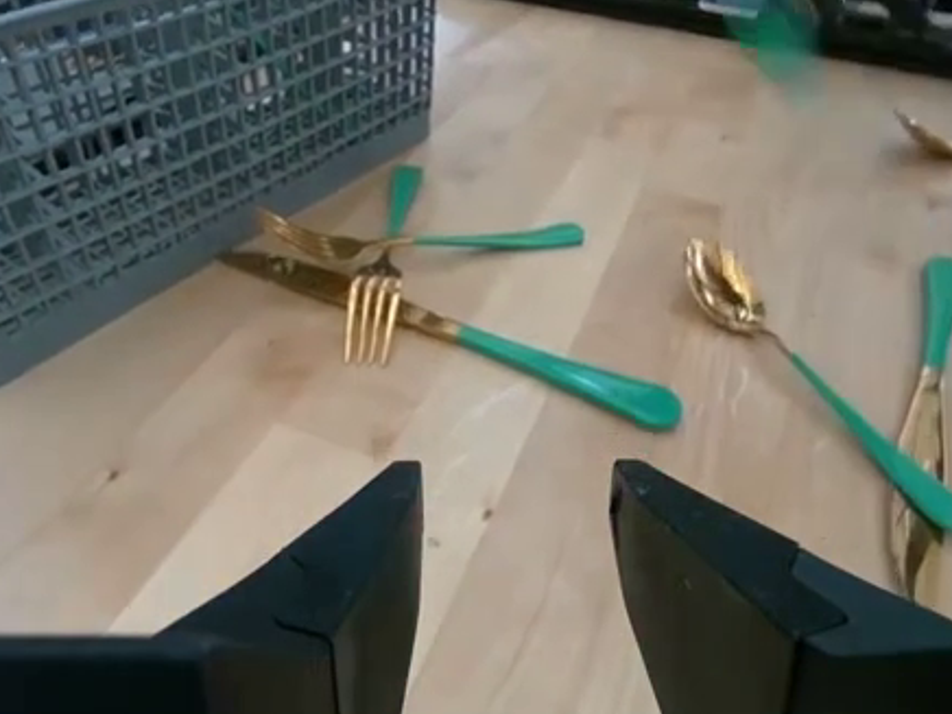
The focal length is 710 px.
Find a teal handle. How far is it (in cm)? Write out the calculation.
Pixel: (629, 396)
Edges: (458, 341), (680, 415)
Span in pixels = √((680 - 458)² + (415 - 341)²) = 234 px
True span ≈ 9.7 cm
Depth = focal length × true span / span in pixels = 710 × 9.7 / 234 = 29.4 cm
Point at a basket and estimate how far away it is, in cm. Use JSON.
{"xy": [29, 138], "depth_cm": 25.7}
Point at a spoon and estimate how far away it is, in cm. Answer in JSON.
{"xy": [721, 287], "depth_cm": 33.0}
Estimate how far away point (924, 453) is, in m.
0.276
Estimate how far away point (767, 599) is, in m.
0.064
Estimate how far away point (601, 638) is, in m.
0.219
